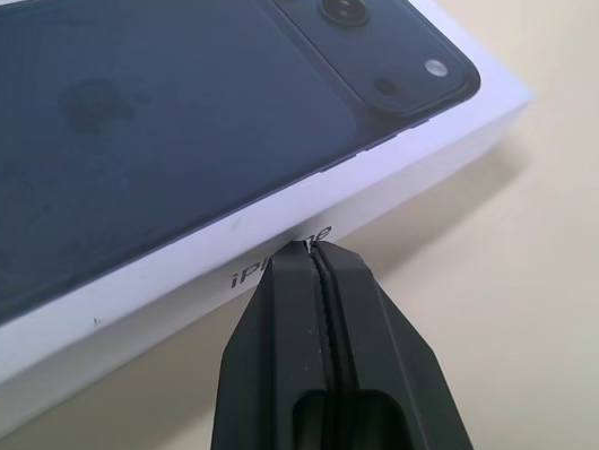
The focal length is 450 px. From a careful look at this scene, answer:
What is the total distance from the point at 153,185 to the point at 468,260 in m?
0.097

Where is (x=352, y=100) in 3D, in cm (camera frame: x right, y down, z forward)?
(1.3, -3.0, 10.9)

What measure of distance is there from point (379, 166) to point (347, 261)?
0.030 meters

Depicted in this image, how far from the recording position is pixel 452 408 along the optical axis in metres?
0.062

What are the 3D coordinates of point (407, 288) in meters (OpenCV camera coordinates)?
(0.031, 0.019, 0.132)

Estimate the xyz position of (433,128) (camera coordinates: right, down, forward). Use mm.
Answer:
(33, -24, 112)

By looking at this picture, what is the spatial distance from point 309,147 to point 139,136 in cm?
3.6

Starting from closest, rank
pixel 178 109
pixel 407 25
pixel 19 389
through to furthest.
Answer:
pixel 19 389 < pixel 178 109 < pixel 407 25

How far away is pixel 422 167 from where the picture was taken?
0.112m

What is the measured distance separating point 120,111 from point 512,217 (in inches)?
4.75

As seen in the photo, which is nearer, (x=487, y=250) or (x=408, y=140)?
(x=408, y=140)

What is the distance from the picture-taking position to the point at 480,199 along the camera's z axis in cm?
14.6

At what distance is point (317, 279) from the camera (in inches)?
3.03

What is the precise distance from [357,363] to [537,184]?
11.9 centimetres

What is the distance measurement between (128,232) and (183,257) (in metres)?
0.011

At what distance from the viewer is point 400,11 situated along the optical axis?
5.07 inches

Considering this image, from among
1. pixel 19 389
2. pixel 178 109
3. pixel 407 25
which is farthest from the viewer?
pixel 407 25

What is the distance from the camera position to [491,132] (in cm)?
12.6

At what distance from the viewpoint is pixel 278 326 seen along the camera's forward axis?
66mm

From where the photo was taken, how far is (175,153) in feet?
0.298

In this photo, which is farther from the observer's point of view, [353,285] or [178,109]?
[178,109]

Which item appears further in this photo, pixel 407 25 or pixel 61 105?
pixel 407 25

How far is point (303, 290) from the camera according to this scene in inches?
2.87
